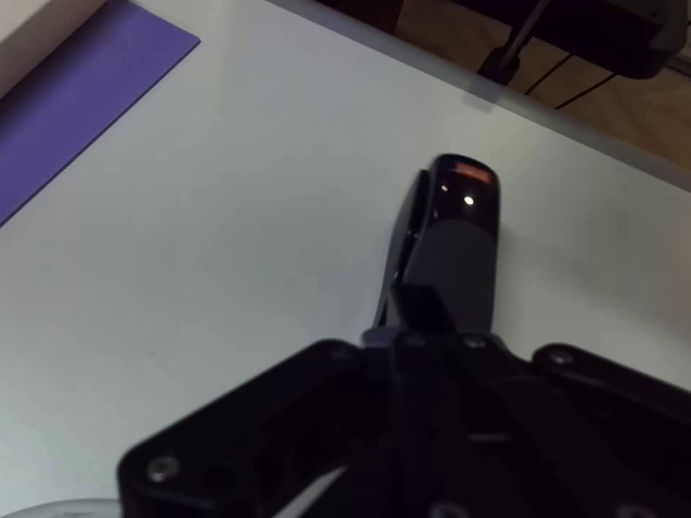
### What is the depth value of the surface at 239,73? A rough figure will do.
29 cm

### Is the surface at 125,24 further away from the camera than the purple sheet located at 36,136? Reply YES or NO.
YES

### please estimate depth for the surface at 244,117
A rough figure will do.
27 cm

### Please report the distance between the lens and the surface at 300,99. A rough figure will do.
29 cm

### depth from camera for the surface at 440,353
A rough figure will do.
13 cm

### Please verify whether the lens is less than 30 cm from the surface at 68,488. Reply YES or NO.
YES

